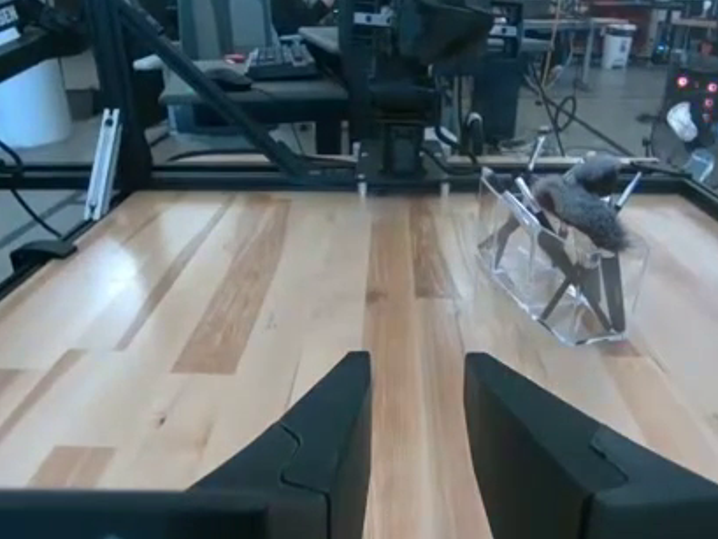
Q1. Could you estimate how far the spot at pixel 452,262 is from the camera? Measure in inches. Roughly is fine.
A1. Approximately 22 inches.

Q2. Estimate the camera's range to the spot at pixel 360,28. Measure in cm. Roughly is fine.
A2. Approximately 53 centimetres.

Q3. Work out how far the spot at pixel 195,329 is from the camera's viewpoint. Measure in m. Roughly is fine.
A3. Approximately 0.45 metres.

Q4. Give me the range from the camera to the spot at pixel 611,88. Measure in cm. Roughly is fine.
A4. Approximately 443 centimetres.

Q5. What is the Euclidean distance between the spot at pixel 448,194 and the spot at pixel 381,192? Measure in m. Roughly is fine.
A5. Approximately 0.09 metres.

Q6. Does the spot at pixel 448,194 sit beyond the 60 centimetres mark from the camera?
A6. Yes.

